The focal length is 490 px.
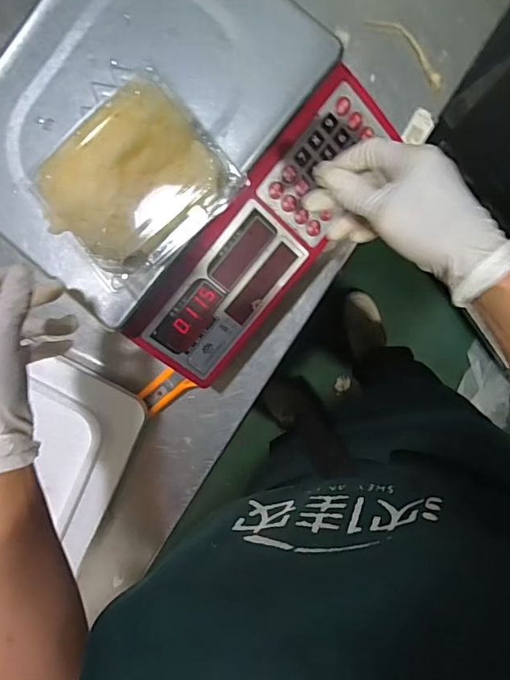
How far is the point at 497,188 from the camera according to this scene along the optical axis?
26.26 inches

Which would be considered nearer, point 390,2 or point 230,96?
point 230,96

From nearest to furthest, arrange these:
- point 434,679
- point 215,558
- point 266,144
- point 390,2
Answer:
1. point 434,679
2. point 215,558
3. point 266,144
4. point 390,2

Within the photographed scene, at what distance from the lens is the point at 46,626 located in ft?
1.078

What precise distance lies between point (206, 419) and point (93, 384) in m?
0.125

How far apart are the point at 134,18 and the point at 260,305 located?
10.12 inches

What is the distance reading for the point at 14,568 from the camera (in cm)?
31.9

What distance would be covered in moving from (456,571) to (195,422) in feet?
1.088

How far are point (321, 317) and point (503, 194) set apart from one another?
65.0cm

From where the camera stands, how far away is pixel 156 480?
0.534 metres

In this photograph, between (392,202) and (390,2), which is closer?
(392,202)

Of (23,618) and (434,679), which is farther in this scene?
(23,618)

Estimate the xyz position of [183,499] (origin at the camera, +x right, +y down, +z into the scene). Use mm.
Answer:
(-80, 179, 530)

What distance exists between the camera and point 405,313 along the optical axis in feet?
4.196

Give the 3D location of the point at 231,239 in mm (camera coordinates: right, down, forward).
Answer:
(-22, -89, 442)

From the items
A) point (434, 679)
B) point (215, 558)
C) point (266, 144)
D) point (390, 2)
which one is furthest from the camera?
point (390, 2)

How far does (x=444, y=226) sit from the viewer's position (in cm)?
29.5

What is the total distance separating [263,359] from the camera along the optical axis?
521 millimetres

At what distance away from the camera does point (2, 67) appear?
1.351ft

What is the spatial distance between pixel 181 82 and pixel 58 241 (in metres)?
0.165

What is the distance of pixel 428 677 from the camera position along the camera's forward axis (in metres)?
0.191

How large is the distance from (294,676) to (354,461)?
254 millimetres

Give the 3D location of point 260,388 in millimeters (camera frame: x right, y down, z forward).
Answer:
(5, 54, 524)
